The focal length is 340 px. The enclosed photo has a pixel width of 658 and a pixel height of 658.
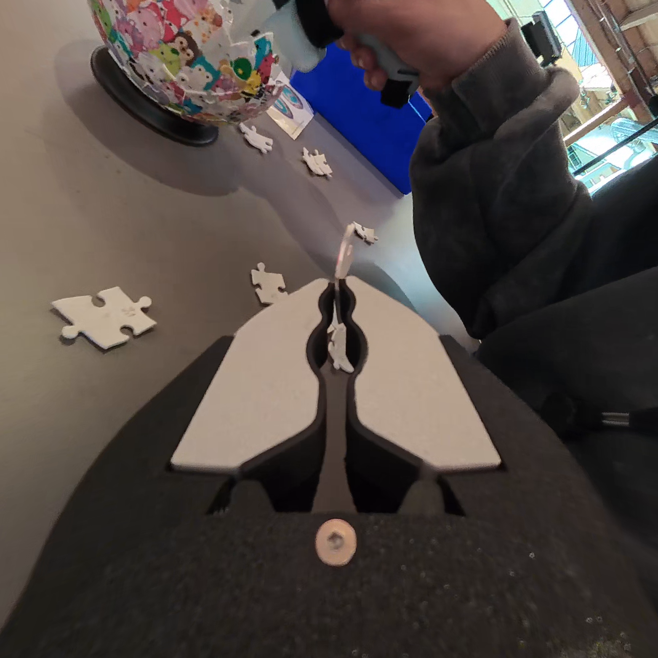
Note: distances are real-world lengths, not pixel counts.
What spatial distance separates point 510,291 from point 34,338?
38.6 centimetres

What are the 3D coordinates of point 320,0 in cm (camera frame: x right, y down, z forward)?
(-0.5, -23.6, 22.5)

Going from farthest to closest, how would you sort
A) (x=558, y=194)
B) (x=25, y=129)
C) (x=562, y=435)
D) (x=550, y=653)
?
(x=558, y=194) > (x=562, y=435) > (x=25, y=129) > (x=550, y=653)

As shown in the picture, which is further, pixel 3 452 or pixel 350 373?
pixel 350 373

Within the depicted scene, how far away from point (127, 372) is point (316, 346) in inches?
4.29

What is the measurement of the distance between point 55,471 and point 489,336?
1.232 feet

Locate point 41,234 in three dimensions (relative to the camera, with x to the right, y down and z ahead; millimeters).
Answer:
(-132, -45, 159)

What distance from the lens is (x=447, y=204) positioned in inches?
12.17

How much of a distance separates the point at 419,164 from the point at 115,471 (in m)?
0.326

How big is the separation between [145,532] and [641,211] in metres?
0.423

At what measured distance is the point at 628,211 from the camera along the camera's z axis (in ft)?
0.994

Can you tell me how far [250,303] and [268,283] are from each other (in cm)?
2.5

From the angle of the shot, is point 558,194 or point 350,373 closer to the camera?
point 350,373

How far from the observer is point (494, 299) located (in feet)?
1.204

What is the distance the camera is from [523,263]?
336 mm

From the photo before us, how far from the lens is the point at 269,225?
0.280 meters

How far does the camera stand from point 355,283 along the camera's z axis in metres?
0.118

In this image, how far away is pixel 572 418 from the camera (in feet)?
0.830

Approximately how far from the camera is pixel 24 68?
7.41 inches

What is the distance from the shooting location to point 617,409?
0.231m

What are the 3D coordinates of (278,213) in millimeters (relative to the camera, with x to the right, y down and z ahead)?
(-44, -106, 297)

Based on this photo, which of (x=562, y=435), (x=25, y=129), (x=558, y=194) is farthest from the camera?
(x=558, y=194)
